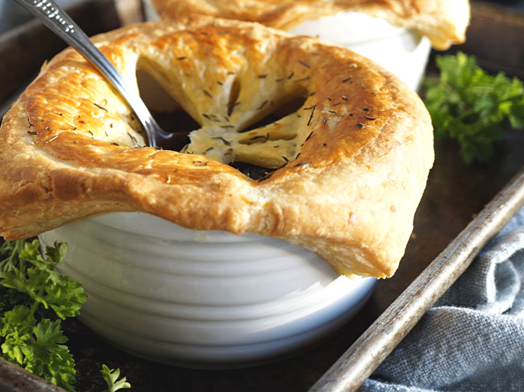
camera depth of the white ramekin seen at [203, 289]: 45.8 cm
